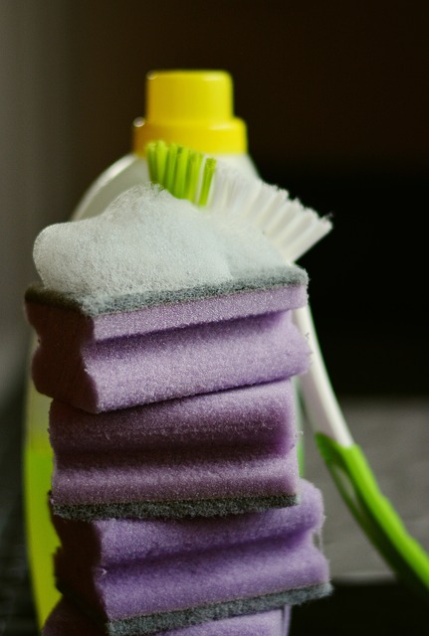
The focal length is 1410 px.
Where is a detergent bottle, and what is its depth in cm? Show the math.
Location: (167, 121)
Edges: (40, 622), (199, 74)
Apparent size = sqrt((199 - 40)**2 + (622 - 74)**2) = 571 px
Actual size ~ 25.6 cm
Depth = focal length * actual size / apparent size = 1410 * 25.6 / 571 = 63.2 cm
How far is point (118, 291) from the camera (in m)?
0.472
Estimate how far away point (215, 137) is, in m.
0.631
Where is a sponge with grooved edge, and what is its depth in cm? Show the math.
Location: (177, 456)
Edges: (54, 470), (295, 442)
Apparent size = sqrt((295 - 54)**2 + (470 - 442)**2) = 243 px
Actual size ~ 8.3 cm
Depth = focal length * actual size / apparent size = 1410 * 8.3 / 243 = 48.2 cm
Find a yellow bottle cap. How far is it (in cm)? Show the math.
Location: (191, 112)
Edges: (146, 103), (245, 124)
Apparent size = sqrt((245 - 146)**2 + (124 - 103)**2) = 101 px
Actual size ~ 4.5 cm
Depth = focal length * actual size / apparent size = 1410 * 4.5 / 101 = 62.8 cm
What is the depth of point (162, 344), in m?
0.480
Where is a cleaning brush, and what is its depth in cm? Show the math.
Location: (237, 197)
Edges: (147, 153), (319, 238)
Apparent size = sqrt((319 - 147)**2 + (238 - 153)**2) = 192 px
Actual size ~ 7.5 cm
Depth = focal length * actual size / apparent size = 1410 * 7.5 / 192 = 55.1 cm
